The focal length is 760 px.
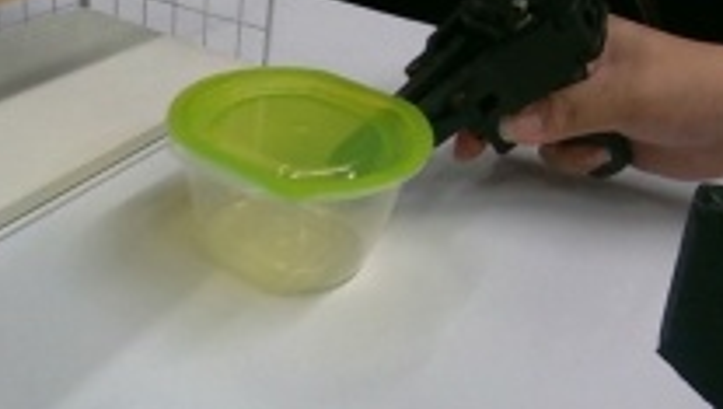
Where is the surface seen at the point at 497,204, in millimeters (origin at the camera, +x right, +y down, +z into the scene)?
(66, 0, 402)

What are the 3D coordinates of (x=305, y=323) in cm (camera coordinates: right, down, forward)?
(-2.3, 4.6, 29.9)

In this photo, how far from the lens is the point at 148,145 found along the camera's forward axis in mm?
383

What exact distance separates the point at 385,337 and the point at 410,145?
0.265 ft

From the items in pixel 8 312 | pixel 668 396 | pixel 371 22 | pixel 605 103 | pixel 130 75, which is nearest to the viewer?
pixel 8 312

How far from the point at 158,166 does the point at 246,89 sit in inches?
2.81

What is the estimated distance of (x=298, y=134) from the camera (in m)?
0.36

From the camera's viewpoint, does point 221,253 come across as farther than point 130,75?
No

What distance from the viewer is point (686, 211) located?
0.43 m

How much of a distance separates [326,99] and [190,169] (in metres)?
0.08

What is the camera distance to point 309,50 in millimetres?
538

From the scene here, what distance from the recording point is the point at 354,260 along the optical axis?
1.040 ft

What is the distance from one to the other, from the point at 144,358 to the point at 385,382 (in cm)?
8.7

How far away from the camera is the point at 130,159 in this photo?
0.37 m

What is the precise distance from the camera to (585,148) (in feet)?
1.32

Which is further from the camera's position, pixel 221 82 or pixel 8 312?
pixel 221 82

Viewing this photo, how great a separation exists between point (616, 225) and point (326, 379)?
19.4cm

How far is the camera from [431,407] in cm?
27.5

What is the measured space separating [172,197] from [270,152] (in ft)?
0.17

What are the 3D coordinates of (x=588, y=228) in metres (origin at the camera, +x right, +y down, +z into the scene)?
(0.108, 0.012, 0.397)

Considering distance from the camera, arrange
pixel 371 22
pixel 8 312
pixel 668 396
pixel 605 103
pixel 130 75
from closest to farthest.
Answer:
pixel 8 312 → pixel 668 396 → pixel 605 103 → pixel 130 75 → pixel 371 22

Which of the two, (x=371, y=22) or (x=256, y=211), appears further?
(x=371, y=22)

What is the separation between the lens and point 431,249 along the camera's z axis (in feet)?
1.17
